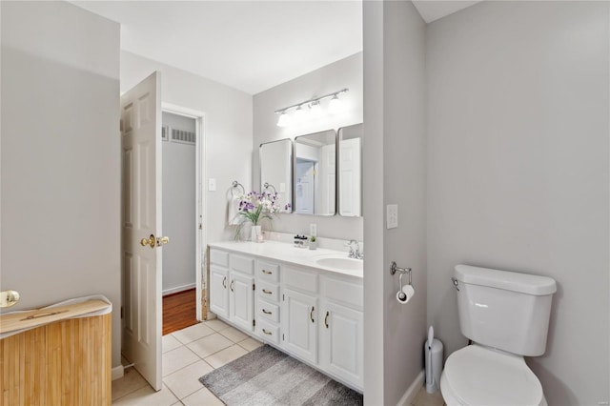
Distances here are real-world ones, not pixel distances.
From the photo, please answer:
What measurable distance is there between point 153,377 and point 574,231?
2.54 meters

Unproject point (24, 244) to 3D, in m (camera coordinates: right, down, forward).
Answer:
(-1.54, 0.23, 1.54)

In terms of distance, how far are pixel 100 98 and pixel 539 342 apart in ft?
9.38

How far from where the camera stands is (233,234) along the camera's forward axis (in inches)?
120

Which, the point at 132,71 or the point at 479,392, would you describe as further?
the point at 132,71

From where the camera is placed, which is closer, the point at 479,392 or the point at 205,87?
the point at 479,392

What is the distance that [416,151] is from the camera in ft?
5.65

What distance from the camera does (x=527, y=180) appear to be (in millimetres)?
1530

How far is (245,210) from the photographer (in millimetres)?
2959

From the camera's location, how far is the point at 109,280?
187 cm

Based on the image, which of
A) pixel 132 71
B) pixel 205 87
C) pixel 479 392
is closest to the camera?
pixel 479 392

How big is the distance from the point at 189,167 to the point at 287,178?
1.70 m

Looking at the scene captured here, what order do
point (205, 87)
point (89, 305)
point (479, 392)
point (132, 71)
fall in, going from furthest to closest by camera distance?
point (205, 87) → point (132, 71) → point (89, 305) → point (479, 392)

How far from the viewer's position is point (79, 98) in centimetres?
173

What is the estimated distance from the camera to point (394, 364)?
4.81 ft

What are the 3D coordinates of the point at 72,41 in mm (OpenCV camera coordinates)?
(-1418, -987, 1715)

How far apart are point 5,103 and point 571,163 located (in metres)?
2.94

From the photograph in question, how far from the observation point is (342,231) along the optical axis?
2447mm

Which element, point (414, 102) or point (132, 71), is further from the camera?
point (132, 71)

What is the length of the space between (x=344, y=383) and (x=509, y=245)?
1.31 m

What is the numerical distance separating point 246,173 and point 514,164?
2.44m

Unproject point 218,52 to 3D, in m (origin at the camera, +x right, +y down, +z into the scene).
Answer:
(-0.72, -1.25, 2.34)

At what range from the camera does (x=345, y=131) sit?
239 cm
